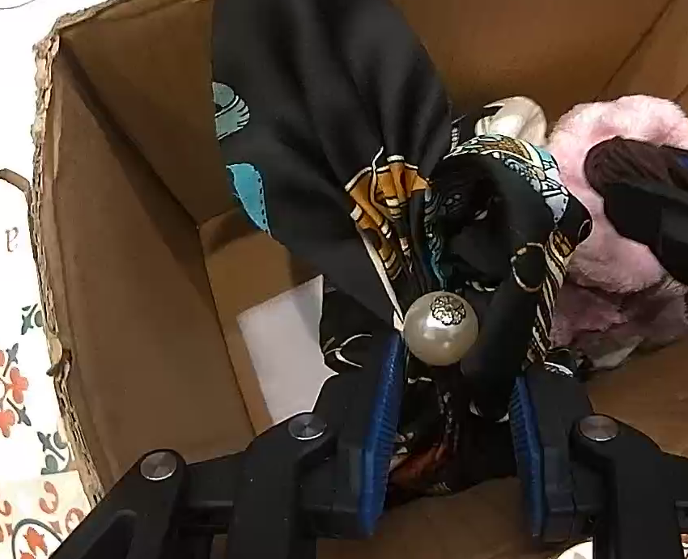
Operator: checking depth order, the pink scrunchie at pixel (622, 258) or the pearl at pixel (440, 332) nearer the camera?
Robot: The pearl
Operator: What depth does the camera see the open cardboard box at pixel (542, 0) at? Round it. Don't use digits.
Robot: Fifteen centimetres
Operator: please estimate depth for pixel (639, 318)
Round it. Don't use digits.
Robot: Nineteen centimetres
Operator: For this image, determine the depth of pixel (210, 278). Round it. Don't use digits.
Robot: Twenty-four centimetres
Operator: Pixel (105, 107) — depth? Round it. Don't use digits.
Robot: Fourteen centimetres
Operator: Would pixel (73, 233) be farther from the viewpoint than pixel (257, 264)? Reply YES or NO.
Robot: NO
